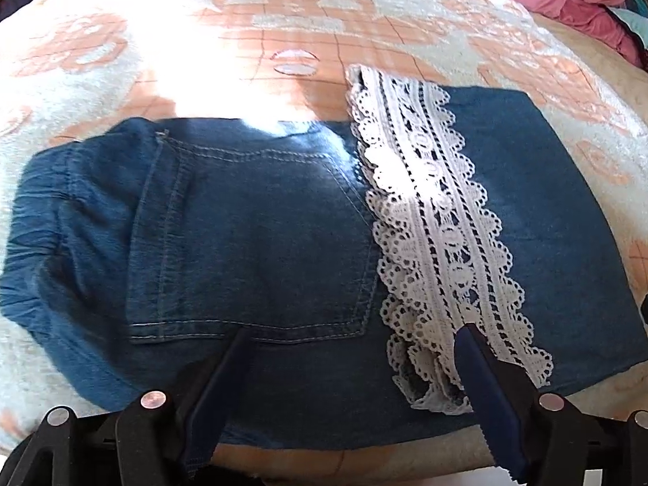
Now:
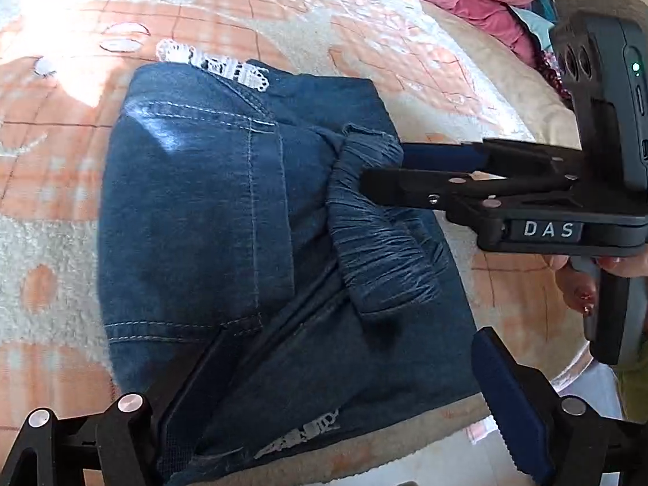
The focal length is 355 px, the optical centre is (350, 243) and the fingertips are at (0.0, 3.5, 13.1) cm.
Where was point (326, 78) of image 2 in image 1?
[492, 89]
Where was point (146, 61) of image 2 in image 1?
[329, 83]
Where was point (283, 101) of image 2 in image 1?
[465, 109]
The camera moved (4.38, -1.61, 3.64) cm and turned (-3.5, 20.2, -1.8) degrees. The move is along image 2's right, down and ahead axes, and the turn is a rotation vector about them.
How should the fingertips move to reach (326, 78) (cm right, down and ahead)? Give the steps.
Match in image 1: (492, 89)
Lens distortion: too large to triangulate
Estimated depth ≈ 22.5 cm
Right of the camera ≈ -1.7 cm
Down from the camera ≈ -11.3 cm
Offset = (right, down, depth) − fingertips = (-1.7, -11.3, 22.5) − (0.0, 3.5, 13.1) = (-1.7, -14.8, 9.4) cm
Between the fingers? no
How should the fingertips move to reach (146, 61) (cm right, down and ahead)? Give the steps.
Match in image 1: (329, 83)
Lens distortion: too large to triangulate
Estimated depth ≈ 20.2 cm
Right of the camera ≈ -14.9 cm
Down from the camera ≈ -13.2 cm
Offset = (right, down, depth) − fingertips = (-14.9, -13.2, 20.2) − (0.0, 3.5, 13.1) = (-14.9, -16.7, 7.1) cm
Between the fingers? no
